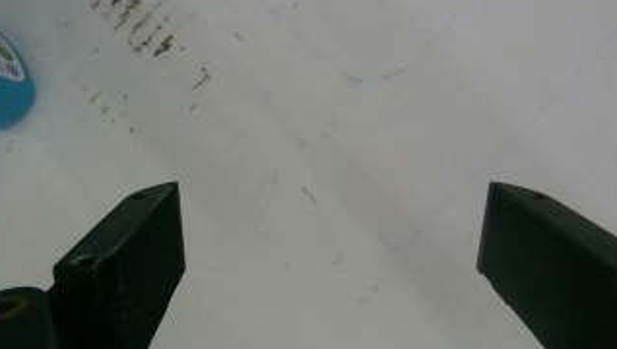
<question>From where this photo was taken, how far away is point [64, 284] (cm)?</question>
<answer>Somewhere near 6.4 centimeters.</answer>
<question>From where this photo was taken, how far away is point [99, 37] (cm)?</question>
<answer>Somewhere near 26.4 centimeters.</answer>
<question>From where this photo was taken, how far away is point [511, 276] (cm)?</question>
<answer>Somewhere near 9.2 centimeters.</answer>
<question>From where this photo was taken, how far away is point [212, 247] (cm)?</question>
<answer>Somewhere near 24.7 centimeters.</answer>
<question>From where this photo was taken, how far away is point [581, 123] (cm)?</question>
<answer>Somewhere near 23.9 centimeters.</answer>
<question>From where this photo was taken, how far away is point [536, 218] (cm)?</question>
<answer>Somewhere near 8.4 centimeters.</answer>
